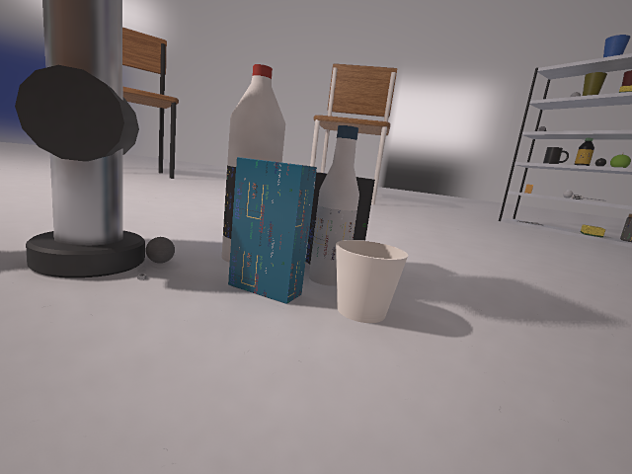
Query: Out of the box at x=271, y=227 and the bottle at x=335, y=208, which one is the farther away?
Result: the bottle
Query: Which of the ball at x=160, y=250 and the spot at pixel x=260, y=182 is at the greater distance from the camera?
Result: the ball at x=160, y=250
Query: How far away does the cup at x=366, y=278 sit from the point where this was shot (centimetres)? A rough figure will do.
Result: about 36cm
Query: What's the camera's distance to the spot at pixel x=616, y=307 (centimetres)? A rough figure will do.
Result: about 55cm
Query: Give the depth of the spot at pixel x=92, y=54 relative to the camera. Report lengths in centimetres. A rough figure will do.
Result: about 38cm
Query: Which one is farther, camera-wise: the spot at pixel x=347, y=275 or the spot at pixel x=449, y=314?
Result: the spot at pixel x=449, y=314
